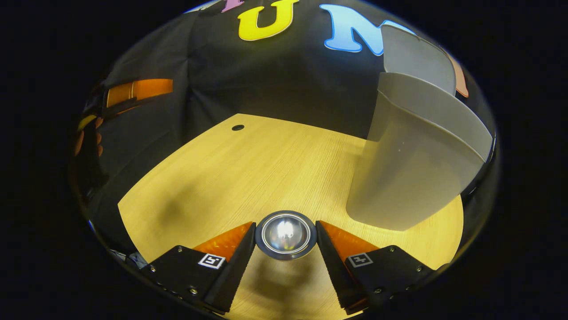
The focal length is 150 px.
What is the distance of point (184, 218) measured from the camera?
0.779 feet

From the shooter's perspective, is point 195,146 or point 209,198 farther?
point 195,146

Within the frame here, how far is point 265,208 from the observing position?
270 mm

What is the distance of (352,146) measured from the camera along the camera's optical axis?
1.368 feet

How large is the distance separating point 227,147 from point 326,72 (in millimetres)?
426

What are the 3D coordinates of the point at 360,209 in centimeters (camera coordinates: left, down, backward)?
(-13.4, 9.0, -21.3)

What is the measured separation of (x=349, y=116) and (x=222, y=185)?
0.456 meters

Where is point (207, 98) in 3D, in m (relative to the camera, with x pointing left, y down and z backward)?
(0.400, -0.387, -0.573)

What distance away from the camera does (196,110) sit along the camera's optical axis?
62.6cm

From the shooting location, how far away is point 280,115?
1.820 feet

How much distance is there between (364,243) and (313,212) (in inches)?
7.00

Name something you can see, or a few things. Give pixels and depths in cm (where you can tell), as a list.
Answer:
- can (285, 234): 11.9 cm
- desk (248, 173): 34.3 cm
- bin (412, 169)

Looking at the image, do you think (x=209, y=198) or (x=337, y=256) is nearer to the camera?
(x=337, y=256)

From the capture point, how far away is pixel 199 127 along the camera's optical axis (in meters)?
0.712

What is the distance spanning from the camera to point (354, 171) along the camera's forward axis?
337mm

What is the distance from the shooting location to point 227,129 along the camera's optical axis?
1.726 feet

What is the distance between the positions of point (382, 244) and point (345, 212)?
4.76 inches

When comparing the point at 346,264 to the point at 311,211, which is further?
the point at 311,211
